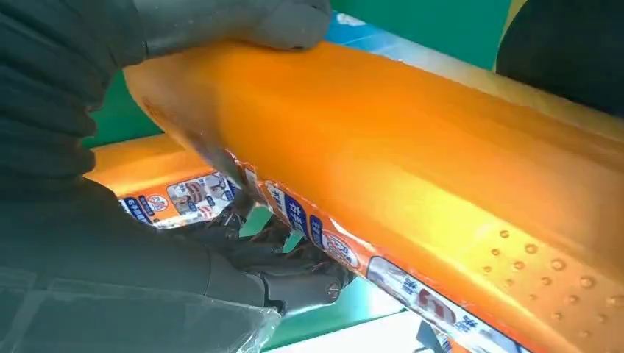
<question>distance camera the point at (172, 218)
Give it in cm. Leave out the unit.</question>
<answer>27.0</answer>
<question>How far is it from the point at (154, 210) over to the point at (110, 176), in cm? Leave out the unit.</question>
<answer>4.2</answer>
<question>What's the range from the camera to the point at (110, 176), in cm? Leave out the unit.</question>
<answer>24.6</answer>
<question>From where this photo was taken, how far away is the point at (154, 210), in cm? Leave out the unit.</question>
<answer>26.0</answer>
